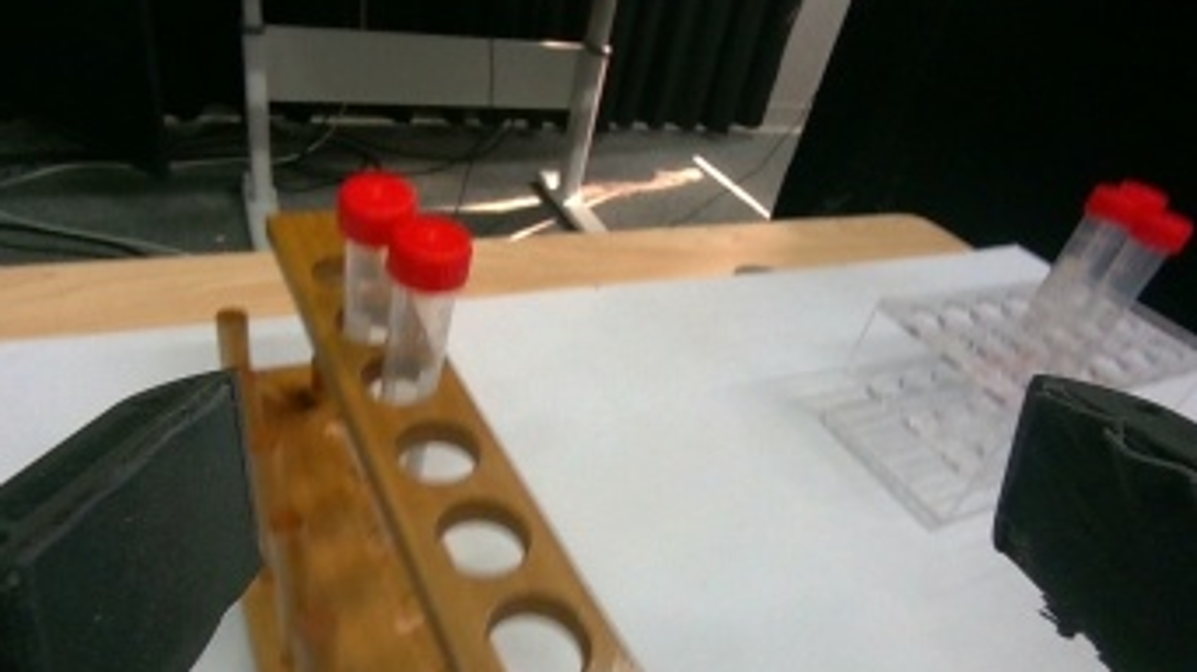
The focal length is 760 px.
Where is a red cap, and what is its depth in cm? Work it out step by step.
Position in the image: (432, 239)
Endpoints: (390, 255), (470, 255)
Size in the image = 470 − 390 = 80 px
Actual size ≈ 2.0 cm
Depth = focal length × actual size ÷ size in the image = 760 × 2.0 ÷ 80 = 19.0 cm
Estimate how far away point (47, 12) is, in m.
1.41
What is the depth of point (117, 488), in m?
0.07
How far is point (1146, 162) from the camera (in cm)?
101.9
